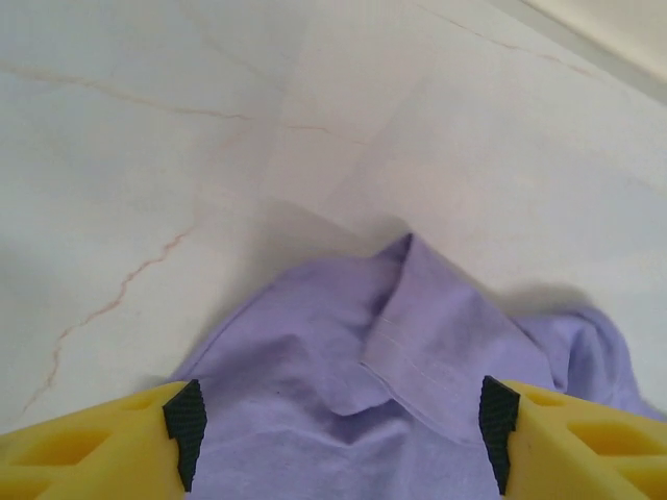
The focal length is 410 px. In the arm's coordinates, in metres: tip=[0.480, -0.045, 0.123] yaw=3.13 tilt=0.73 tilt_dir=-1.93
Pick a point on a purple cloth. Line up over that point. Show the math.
Purple cloth: pixel (341, 379)
Going straight down, the gripper lands at: (275, 373)
Gap right in the image ≈ 0.032 m
Gap up in the image ≈ -0.004 m
Image right, in the arm's axes = (cos(yaw), sin(yaw)) = (cos(3.13), sin(3.13)) = (-1.000, 0.012)
Image up, in the arm's axes = (-sin(yaw), cos(yaw)) = (-0.012, -1.000)
Move = gap right × image right + gap up × image up = 0.032 × (-1.000, 0.012) + (-0.004) × (-0.012, -1.000) = (-0.032, 0.004) m
Target = tip + move = (0.480, -0.045) + (-0.032, 0.004) = (0.448, -0.041) m
Length of the move = √((-0.032)² + 0.004²) = 0.032 m
Lined up before the move (within 0.02 m)? 0.032 ≥ 0.02, so no
